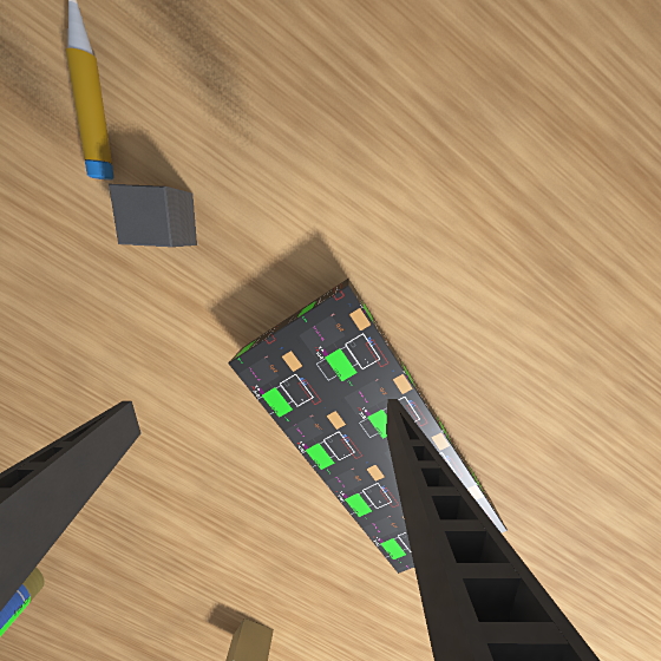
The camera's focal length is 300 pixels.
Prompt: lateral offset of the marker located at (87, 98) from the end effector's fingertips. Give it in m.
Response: 0.113 m left

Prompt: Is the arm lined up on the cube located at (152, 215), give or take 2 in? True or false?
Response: false

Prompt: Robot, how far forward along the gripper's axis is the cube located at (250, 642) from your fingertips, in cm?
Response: around 8.2 cm

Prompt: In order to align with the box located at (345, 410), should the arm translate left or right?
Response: right

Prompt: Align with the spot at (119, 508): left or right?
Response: left

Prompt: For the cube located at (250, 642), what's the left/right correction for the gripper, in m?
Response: 0.055 m left

